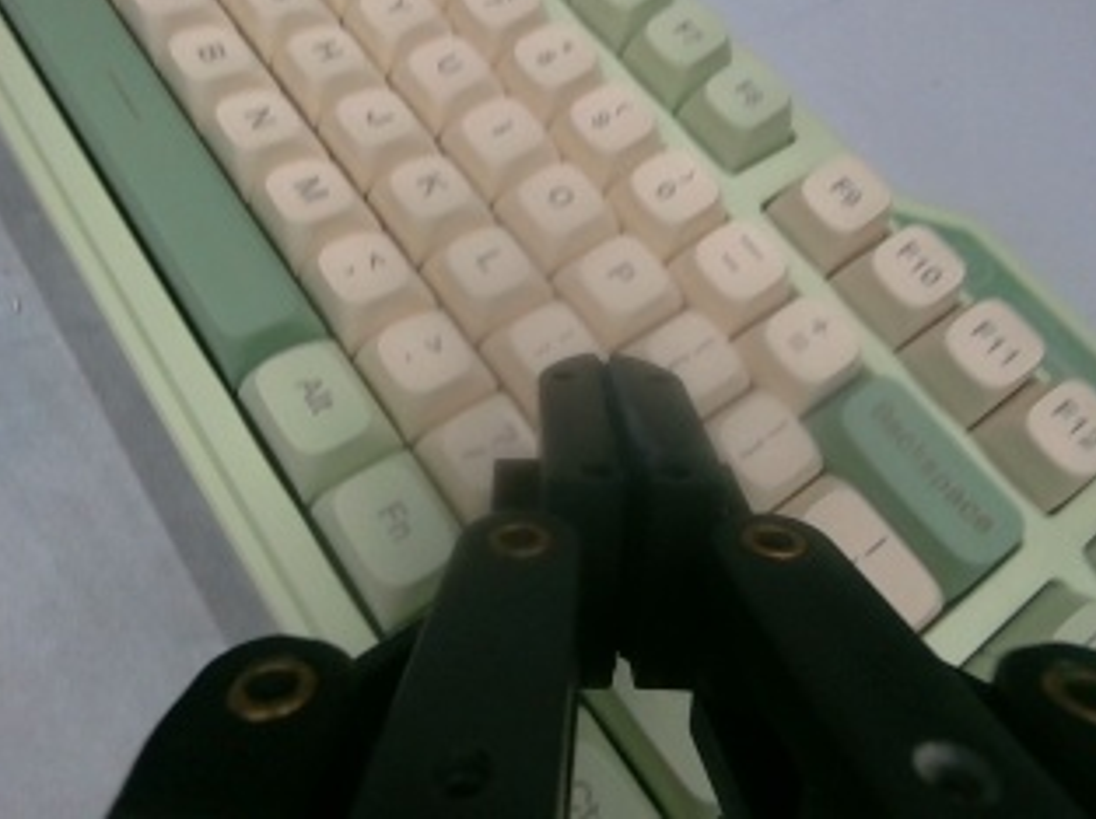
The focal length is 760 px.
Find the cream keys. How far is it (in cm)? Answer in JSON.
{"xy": [555, 355], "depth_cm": 12.6}
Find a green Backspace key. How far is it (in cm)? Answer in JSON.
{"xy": [922, 481], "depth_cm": 12.2}
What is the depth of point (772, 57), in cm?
21.9
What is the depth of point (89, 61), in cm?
14.0
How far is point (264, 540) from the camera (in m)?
0.115
